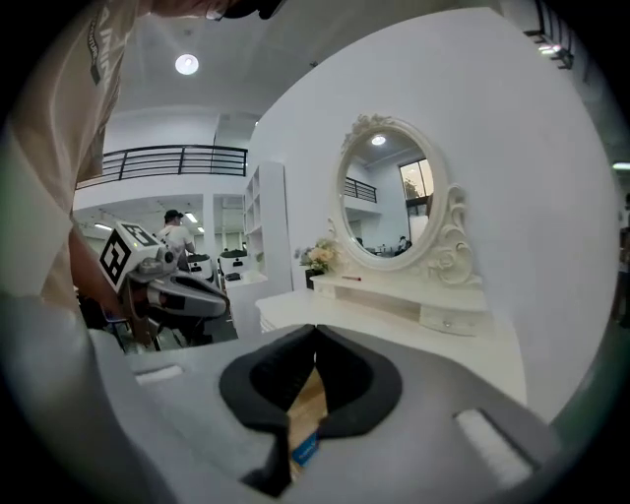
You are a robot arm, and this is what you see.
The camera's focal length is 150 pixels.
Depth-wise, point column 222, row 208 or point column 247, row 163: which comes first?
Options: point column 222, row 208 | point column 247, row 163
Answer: point column 247, row 163
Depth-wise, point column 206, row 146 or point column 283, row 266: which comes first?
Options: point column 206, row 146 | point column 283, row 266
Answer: point column 283, row 266
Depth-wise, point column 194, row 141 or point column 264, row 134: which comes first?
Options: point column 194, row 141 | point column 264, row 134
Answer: point column 264, row 134
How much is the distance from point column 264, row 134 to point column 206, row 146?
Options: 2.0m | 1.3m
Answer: 2.0m
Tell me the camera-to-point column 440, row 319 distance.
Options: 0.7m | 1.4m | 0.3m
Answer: 0.3m
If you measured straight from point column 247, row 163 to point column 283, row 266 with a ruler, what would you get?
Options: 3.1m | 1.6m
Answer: 3.1m
